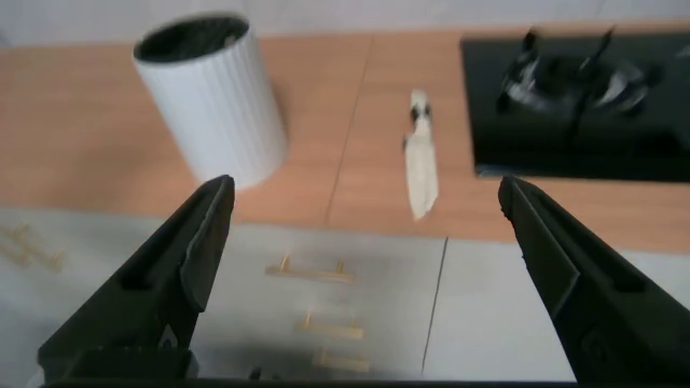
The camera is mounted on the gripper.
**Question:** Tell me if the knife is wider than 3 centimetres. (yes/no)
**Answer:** yes

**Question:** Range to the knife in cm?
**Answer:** About 50.0 centimetres.

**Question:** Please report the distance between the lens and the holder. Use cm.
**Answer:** 39.5 centimetres or so.

